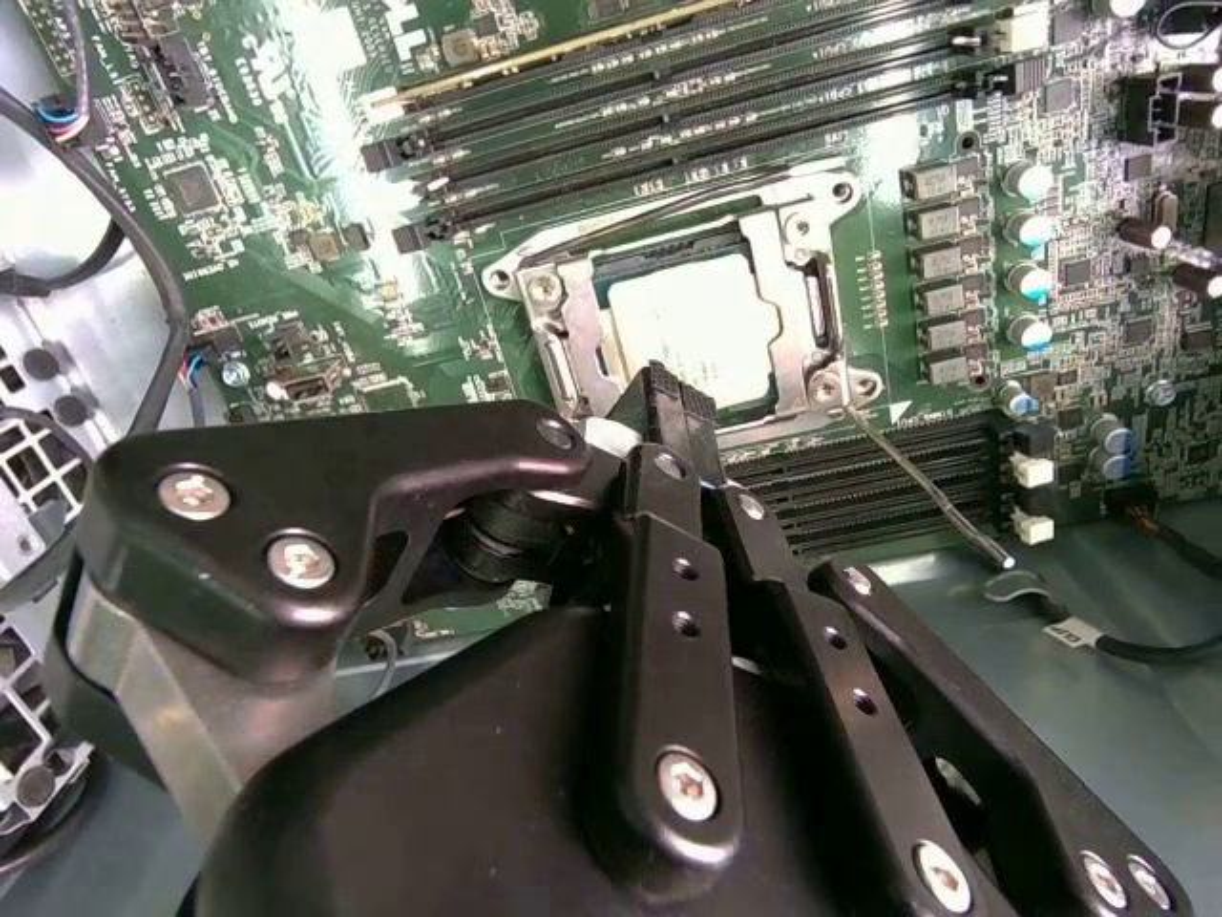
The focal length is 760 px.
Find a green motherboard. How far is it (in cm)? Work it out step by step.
Pixel: (379, 186)
Endpoints: (184, 276), (1200, 276)
Apparent size = 1200 - 184 = 1016 px
Actual size ≈ 27.6 cm
Distance = focal length × actual size / apparent size = 760 × 27.6 / 1016 = 20.6 cm
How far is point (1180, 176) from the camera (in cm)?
19.0
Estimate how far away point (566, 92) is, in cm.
18.5
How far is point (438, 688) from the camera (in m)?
0.07
